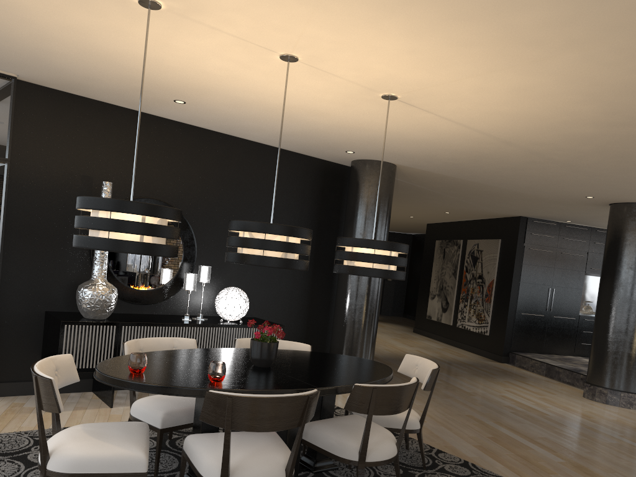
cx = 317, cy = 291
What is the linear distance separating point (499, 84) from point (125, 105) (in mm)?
3421

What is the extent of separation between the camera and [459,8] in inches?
101

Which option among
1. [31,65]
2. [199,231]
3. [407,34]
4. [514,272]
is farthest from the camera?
[514,272]

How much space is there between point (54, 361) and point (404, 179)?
554 cm

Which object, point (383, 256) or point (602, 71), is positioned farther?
point (383, 256)

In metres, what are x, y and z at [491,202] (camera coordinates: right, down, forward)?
(2.79, -1.42, 8.80)

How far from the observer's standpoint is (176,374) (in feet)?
10.0

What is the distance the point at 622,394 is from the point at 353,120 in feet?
17.6

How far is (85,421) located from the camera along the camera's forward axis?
174 inches

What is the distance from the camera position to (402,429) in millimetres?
3512

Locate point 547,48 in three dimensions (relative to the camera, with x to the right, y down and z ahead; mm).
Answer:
(1216, -1283, 2904)

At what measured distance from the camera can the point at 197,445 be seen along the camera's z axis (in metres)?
2.97

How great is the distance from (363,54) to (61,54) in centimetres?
219

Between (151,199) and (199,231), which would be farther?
(199,231)

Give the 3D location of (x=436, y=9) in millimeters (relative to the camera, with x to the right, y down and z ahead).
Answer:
(567, -1341, 2612)

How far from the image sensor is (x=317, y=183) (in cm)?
668

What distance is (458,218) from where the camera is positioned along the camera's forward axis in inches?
463

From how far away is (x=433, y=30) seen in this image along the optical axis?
283 cm

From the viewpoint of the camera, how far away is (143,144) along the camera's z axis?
5.34 meters

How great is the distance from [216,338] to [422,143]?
9.09 feet

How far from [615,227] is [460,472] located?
5.01 metres

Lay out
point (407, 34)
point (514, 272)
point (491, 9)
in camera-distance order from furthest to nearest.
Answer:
1. point (514, 272)
2. point (407, 34)
3. point (491, 9)

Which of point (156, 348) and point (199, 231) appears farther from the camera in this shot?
point (199, 231)
